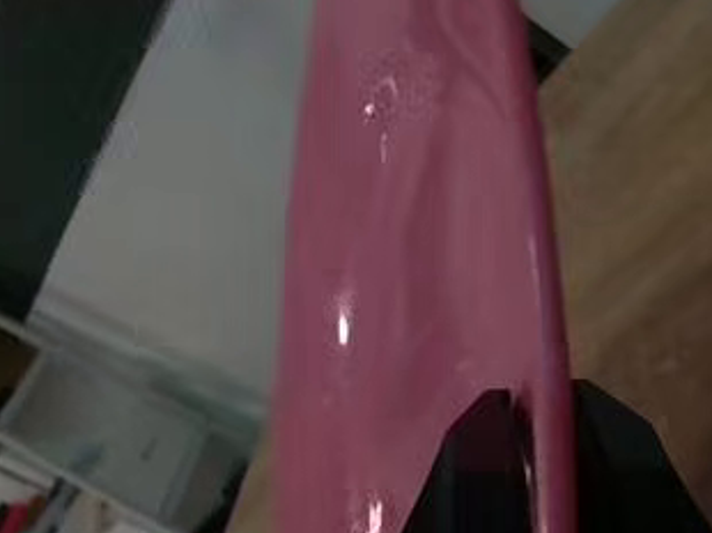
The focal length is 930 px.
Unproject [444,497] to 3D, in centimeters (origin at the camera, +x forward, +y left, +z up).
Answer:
(7.8, -0.8, -2.0)

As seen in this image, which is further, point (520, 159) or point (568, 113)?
point (568, 113)

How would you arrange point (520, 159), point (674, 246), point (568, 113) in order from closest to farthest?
1. point (520, 159)
2. point (674, 246)
3. point (568, 113)

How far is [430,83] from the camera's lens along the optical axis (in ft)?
0.527

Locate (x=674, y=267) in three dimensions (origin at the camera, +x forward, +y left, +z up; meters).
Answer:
(0.289, -0.101, 0.000)

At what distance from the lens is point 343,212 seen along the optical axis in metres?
0.209

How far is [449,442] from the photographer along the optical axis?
0.086 meters

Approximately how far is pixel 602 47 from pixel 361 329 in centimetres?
31.5

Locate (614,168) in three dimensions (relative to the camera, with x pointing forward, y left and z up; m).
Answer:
(0.372, -0.105, 0.039)

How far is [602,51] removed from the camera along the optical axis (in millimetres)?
458

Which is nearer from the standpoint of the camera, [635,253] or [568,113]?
[635,253]

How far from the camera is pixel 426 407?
0.551 ft

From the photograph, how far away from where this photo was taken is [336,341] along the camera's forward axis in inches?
8.39

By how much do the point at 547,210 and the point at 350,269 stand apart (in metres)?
0.128

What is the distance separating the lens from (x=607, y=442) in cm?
8.1

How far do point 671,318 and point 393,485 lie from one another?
13.3 centimetres

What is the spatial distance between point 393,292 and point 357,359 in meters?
0.025

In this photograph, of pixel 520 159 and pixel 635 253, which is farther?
pixel 635 253

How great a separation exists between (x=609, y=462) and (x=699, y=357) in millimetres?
187

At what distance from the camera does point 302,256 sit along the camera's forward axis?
0.231 meters

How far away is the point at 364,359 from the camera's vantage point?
0.199 meters

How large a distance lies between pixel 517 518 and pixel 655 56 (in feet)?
1.164

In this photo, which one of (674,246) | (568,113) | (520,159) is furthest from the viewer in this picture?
(568,113)
